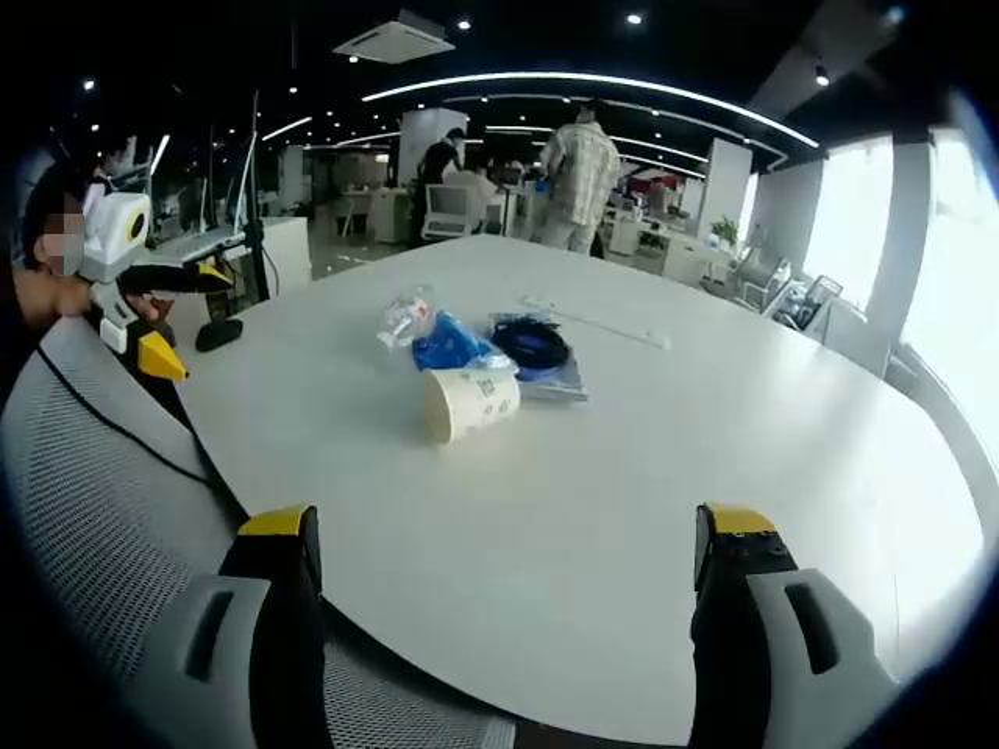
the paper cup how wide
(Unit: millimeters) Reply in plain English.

Around 57 mm across.

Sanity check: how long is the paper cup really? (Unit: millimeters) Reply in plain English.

About 90 mm.

